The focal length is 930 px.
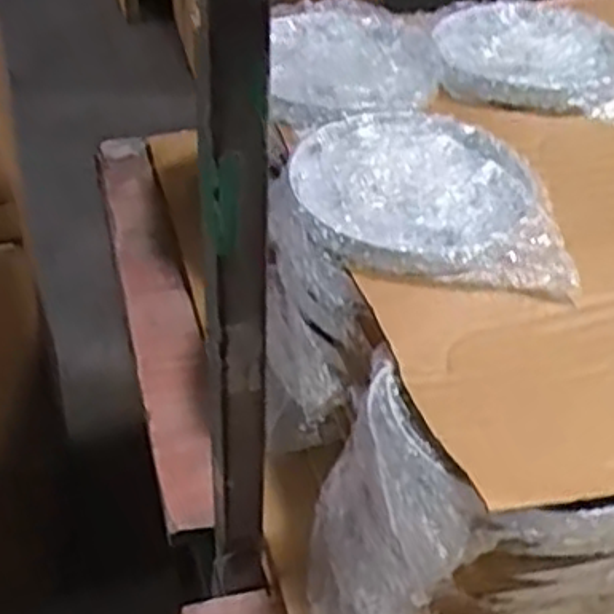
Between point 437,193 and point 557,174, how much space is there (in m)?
0.094

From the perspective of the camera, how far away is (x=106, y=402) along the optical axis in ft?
4.115

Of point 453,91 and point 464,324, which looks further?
point 453,91

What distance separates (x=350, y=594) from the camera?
46.8 cm

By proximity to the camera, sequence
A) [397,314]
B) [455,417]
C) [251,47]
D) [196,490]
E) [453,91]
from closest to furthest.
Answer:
[251,47] < [455,417] < [397,314] < [196,490] < [453,91]

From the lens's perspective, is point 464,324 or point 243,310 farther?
point 464,324

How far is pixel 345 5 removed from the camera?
65.7 cm

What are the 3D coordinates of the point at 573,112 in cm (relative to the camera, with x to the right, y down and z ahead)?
(17.0, -12.4, 59.3)

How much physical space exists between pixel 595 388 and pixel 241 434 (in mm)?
164

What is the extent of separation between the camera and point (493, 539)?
36.7 cm

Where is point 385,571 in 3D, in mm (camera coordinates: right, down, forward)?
(38, 127, 444)

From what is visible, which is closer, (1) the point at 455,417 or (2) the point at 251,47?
(2) the point at 251,47

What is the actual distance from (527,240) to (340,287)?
0.099m

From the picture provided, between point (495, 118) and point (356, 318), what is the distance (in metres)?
0.191

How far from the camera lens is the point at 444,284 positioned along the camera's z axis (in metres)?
0.472

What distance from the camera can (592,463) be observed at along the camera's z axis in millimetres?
388

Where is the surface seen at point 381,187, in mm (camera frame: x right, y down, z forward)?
(41, -66, 515)

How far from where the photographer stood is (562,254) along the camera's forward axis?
475mm

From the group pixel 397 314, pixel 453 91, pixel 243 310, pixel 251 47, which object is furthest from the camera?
pixel 453 91

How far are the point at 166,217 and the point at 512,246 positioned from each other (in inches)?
12.26

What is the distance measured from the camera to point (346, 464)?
48.3 centimetres

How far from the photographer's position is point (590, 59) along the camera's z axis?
62.2 centimetres

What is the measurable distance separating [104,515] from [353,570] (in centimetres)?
74.4
